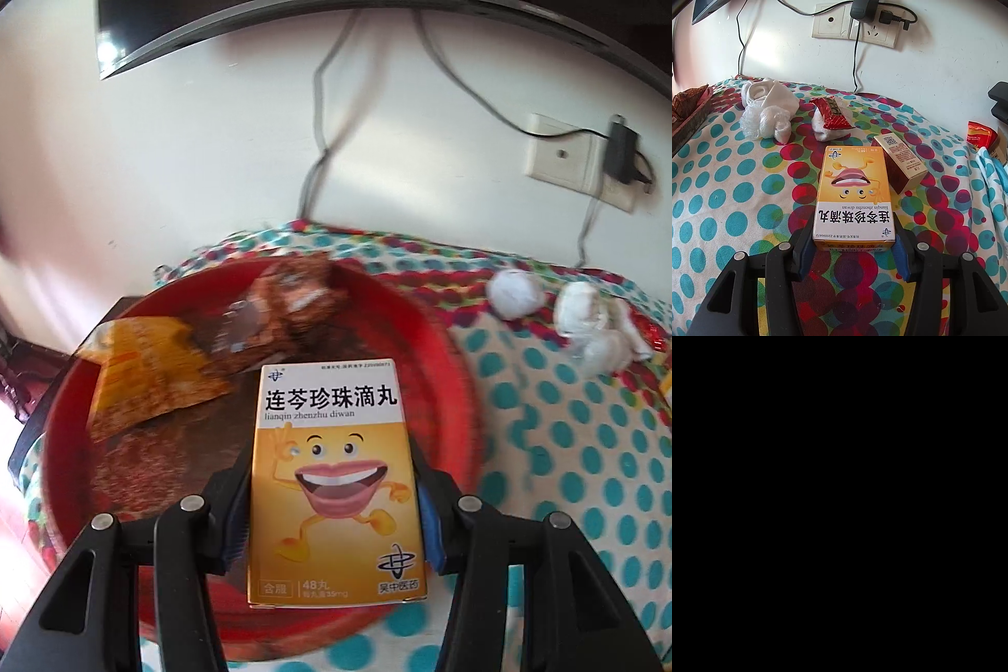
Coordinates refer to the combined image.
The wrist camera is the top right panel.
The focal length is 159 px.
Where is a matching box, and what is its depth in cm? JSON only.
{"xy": [854, 196], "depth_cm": 10.8}
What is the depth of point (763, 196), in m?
0.13
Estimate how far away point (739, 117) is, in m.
0.21
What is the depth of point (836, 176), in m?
0.12
